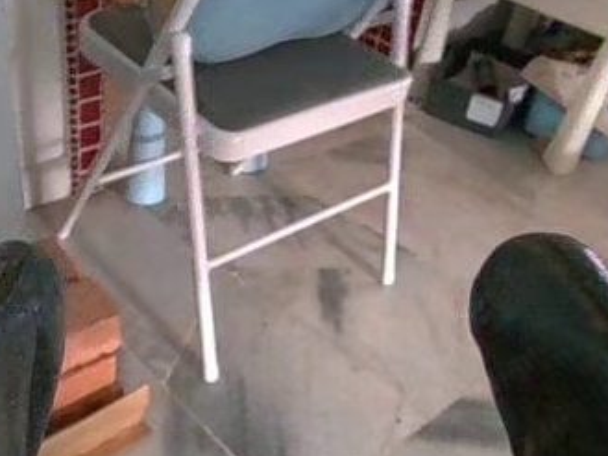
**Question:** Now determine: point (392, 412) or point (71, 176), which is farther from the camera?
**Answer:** point (71, 176)

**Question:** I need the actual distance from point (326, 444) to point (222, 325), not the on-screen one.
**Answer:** approximately 268 millimetres

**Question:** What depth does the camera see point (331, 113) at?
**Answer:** approximately 1042 millimetres

